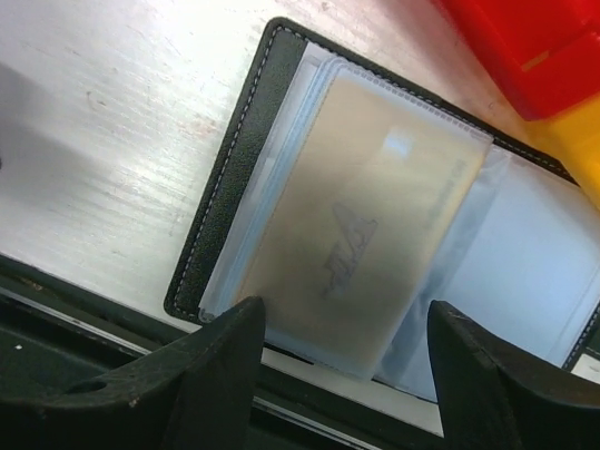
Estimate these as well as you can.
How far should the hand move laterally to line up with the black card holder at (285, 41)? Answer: left by 18 millimetres
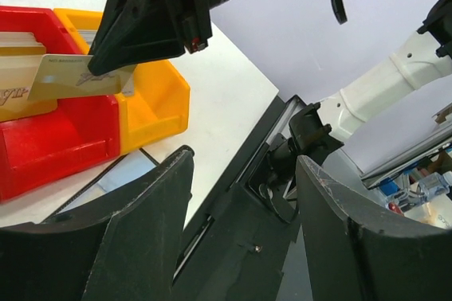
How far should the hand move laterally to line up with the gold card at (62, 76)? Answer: left by 151 millimetres
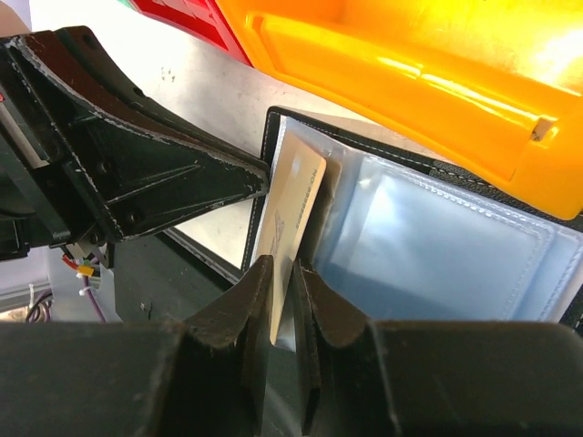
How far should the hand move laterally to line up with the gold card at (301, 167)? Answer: right by 8 millimetres
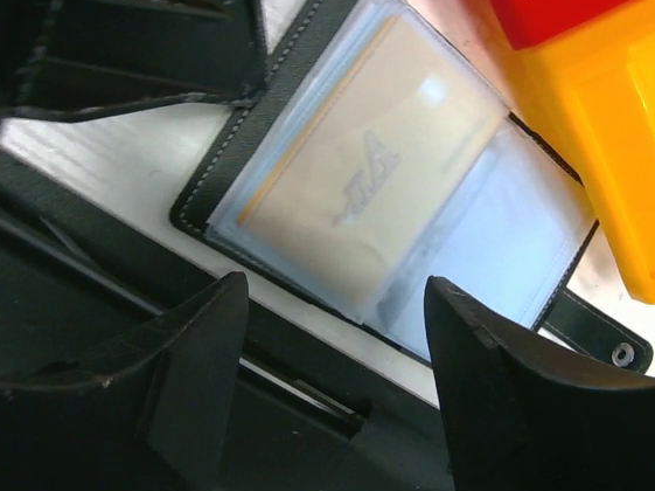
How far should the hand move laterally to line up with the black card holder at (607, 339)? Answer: right by 114 millimetres
